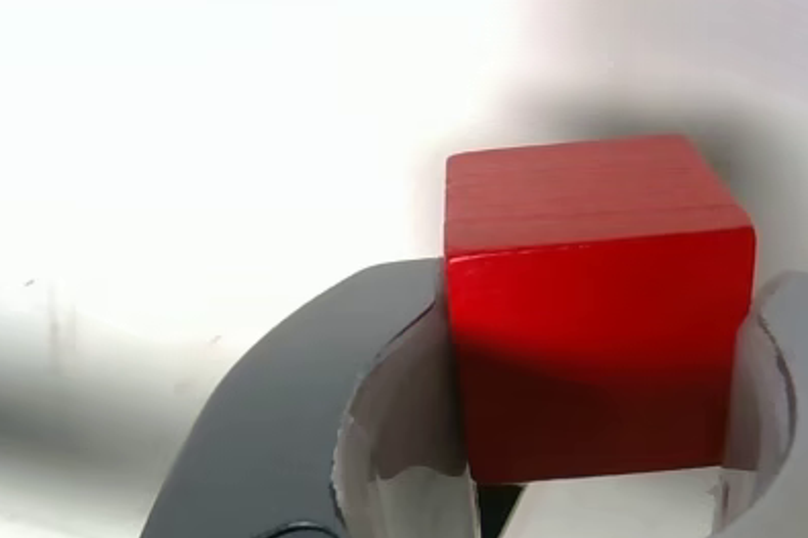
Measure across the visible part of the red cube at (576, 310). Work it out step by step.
Actual size ≈ 3.9 cm
Opposite edges: (448, 321), (752, 295)
Size in pixels = √((752 - 448)² + (321 - 295)²) = 305 px
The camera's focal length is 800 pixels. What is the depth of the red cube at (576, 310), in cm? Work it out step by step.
Distance from the camera = focal length × actual size / size in pixels = 800 × 3.9 / 305 = 10.2 cm
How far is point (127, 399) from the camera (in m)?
0.294
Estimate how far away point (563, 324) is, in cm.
10.4
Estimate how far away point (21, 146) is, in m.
0.237
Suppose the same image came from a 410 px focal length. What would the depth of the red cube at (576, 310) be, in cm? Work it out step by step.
Distance from the camera = focal length × actual size / size in pixels = 410 × 3.9 / 305 = 5.2 cm
